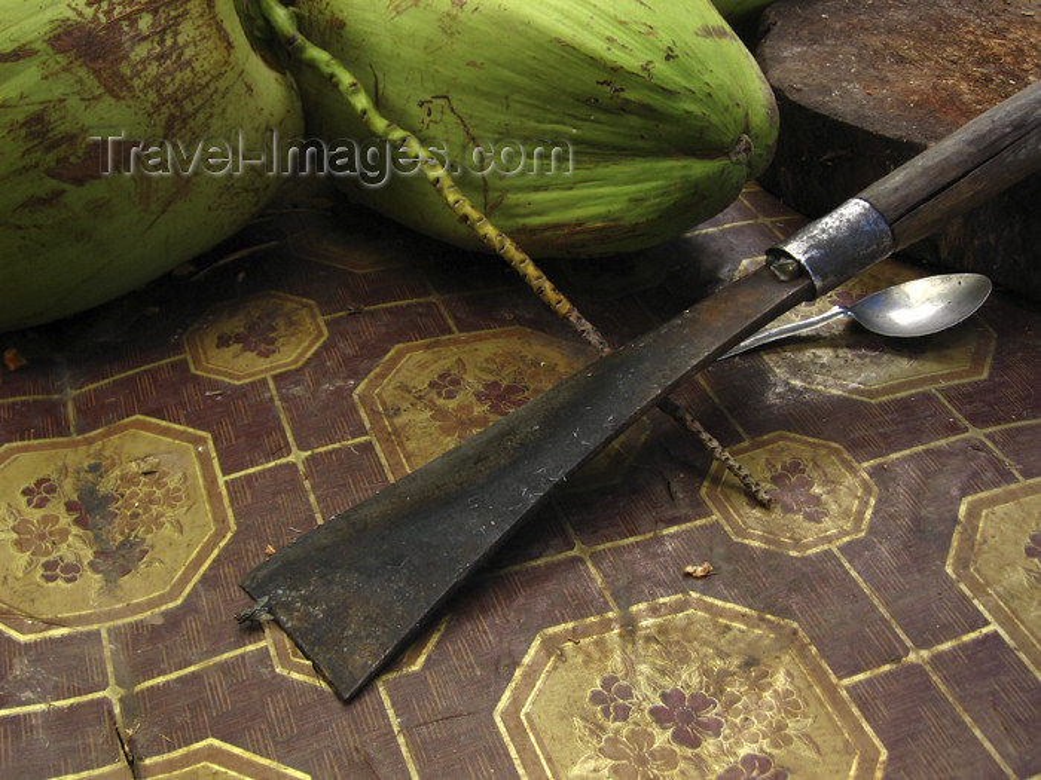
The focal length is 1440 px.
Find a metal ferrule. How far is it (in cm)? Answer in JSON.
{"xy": [835, 245], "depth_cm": 51.9}
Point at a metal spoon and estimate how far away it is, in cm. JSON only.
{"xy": [896, 309], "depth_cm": 58.1}
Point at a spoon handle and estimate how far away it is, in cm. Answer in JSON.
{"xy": [788, 330], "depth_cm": 57.0}
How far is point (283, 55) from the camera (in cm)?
56.9
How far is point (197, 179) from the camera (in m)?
0.55
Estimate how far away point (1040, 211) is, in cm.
58.1
